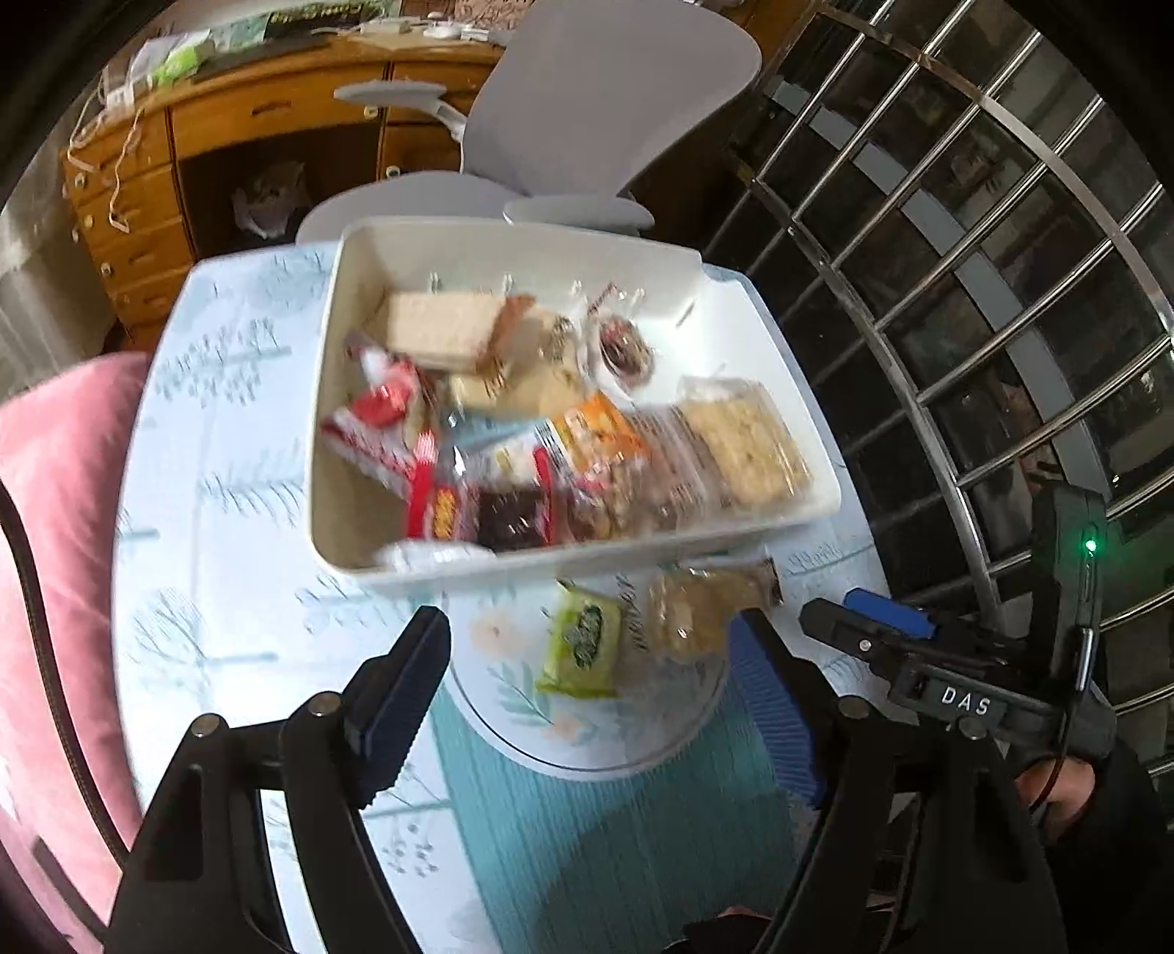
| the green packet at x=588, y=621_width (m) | 0.04 |
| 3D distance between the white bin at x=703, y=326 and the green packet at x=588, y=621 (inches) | 11 |
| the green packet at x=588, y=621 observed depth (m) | 0.26 |
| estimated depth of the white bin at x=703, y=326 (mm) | 394 |
